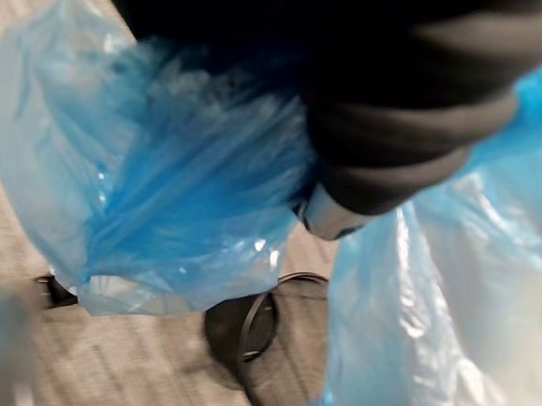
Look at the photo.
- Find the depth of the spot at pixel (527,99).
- I'd say 2.5in.
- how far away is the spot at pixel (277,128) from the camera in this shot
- It's 2.9in away.
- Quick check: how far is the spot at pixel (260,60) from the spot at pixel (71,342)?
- Roughly 23.8in in a straight line.
